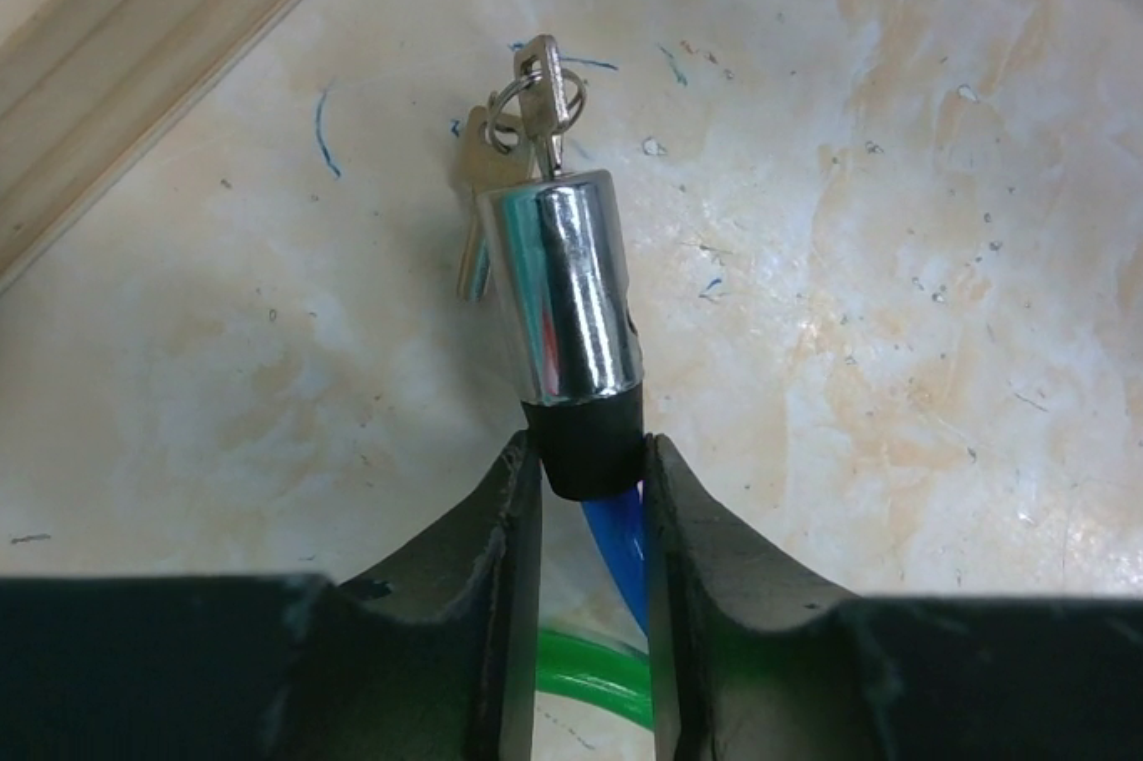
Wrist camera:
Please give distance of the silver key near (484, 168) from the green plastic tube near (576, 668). 11.5 cm.
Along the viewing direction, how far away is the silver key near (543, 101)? 14.1 cm.
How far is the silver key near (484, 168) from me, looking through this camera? 15.7 cm.
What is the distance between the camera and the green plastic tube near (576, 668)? 16.7 cm.
